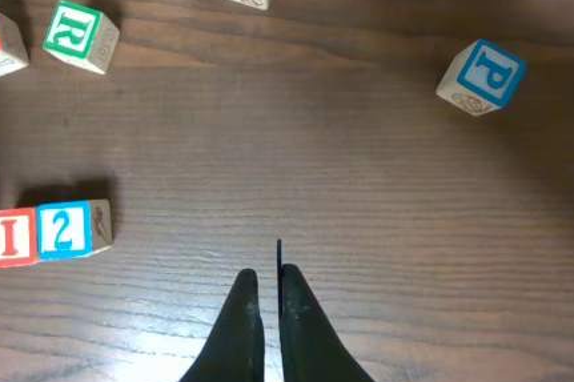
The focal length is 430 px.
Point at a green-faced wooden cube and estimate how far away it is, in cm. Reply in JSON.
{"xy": [81, 37], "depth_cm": 24.3}
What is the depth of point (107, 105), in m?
0.270
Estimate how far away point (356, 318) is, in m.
0.253
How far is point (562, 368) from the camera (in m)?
0.247
